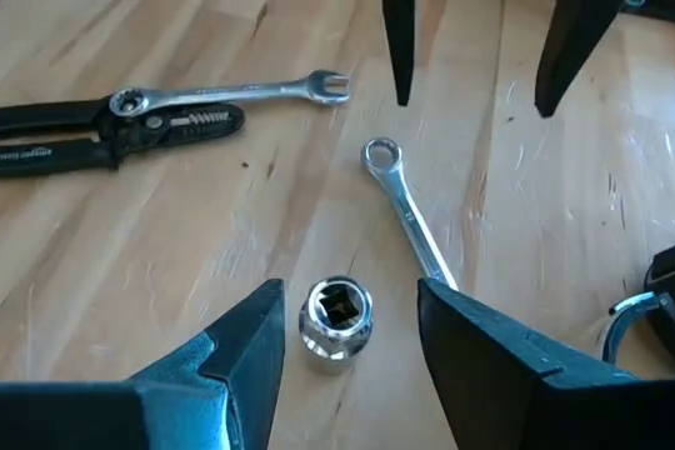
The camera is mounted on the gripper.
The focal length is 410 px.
claw tip to the socket at <336, 320> distance (centimeters): 3
